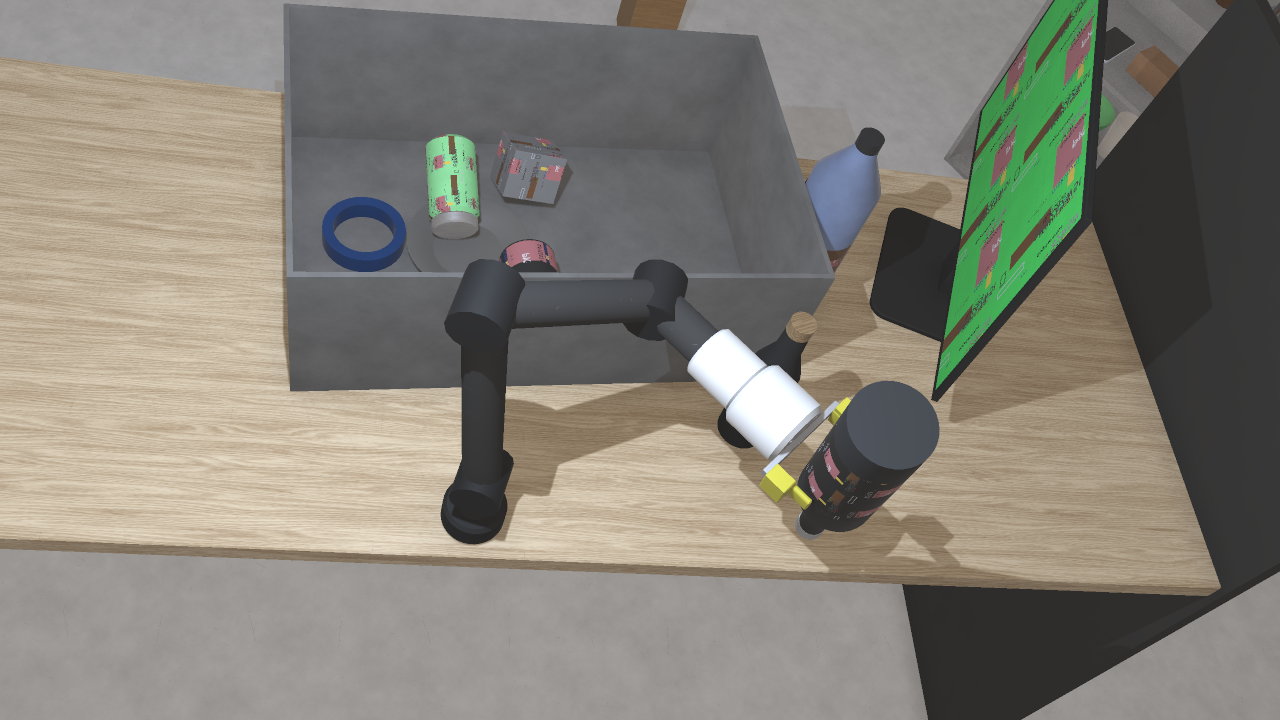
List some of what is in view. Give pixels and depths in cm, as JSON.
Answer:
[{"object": "bottle", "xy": [866, 457], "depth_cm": 90.2}, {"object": "monitor", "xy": [1005, 197], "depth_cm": 143.1}]

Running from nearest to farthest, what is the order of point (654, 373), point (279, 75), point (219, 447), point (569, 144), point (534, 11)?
point (219, 447), point (654, 373), point (569, 144), point (279, 75), point (534, 11)

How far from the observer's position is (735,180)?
5.187 ft

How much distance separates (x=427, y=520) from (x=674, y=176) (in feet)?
2.113

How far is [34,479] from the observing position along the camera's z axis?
1.189m

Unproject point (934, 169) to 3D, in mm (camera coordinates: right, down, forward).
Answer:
(787, -509, 3052)

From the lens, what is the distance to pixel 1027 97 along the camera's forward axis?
151.0 cm

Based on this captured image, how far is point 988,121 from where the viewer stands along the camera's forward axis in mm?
1668

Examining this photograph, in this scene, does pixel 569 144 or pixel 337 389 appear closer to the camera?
pixel 337 389

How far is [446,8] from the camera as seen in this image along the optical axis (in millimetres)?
2953

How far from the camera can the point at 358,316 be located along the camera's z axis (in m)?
1.212

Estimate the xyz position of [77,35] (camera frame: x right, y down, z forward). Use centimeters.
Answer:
(-129.0, -74.4, 261.8)

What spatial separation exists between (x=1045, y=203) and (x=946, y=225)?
437 millimetres

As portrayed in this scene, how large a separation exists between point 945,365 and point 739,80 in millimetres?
482

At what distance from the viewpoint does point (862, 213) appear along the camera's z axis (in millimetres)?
1366

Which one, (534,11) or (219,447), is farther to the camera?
(534,11)

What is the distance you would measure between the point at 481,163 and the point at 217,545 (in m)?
0.635

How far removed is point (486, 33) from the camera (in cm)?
142.3
